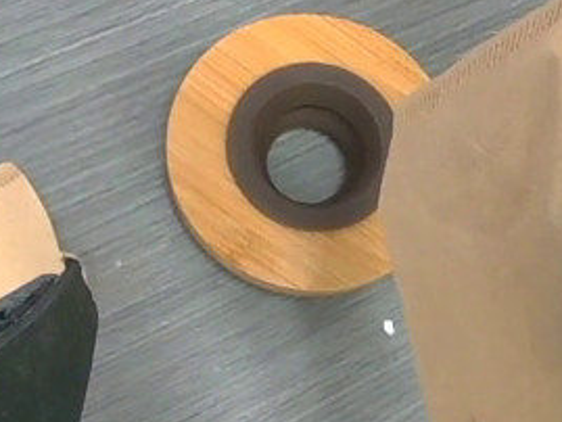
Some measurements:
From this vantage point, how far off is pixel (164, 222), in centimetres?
about 32.1 centimetres

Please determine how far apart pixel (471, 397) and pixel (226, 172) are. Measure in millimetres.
about 160 millimetres

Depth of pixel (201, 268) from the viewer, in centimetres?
about 31.8 centimetres

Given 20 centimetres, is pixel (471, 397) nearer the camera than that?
yes

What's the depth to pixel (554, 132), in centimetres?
about 13.7 centimetres

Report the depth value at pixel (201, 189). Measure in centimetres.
about 30.1 centimetres

